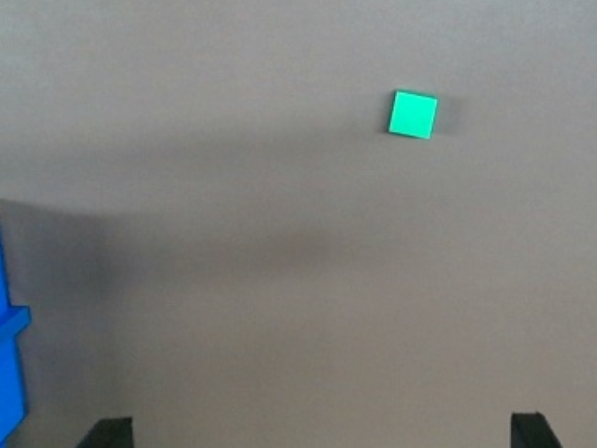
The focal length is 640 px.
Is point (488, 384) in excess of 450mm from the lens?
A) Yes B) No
A
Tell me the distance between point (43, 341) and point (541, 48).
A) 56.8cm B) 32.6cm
A
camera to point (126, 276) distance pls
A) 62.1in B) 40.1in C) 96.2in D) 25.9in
D
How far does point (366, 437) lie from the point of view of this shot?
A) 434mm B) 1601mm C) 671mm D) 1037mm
C
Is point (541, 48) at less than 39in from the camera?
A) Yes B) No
A
